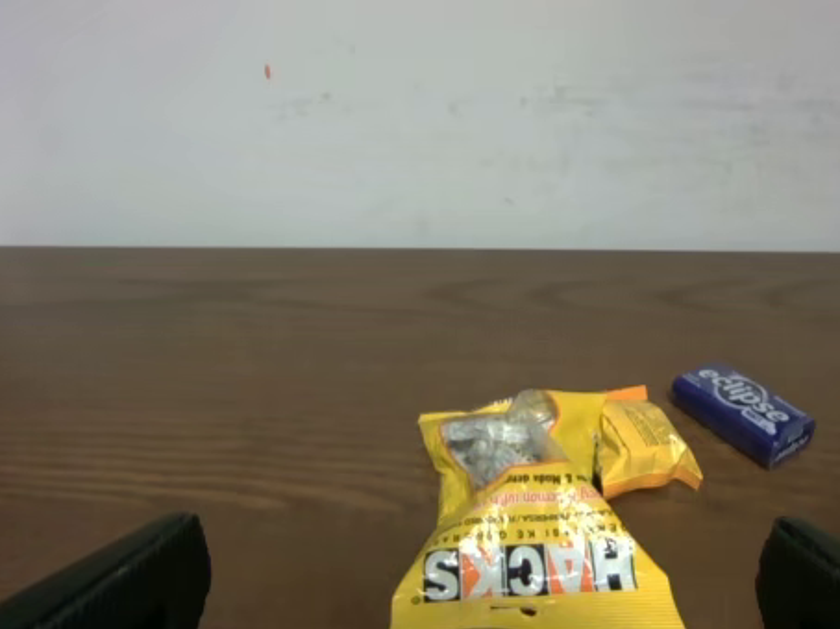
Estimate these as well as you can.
Which half, bottom or top, does the blue wrapper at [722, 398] occupy after the frame is given a three-quarter turn anticlockwise?
bottom
Turning the photo upside down by flipping it top to bottom, on which side would the blue wrapper appear, right or left?
right
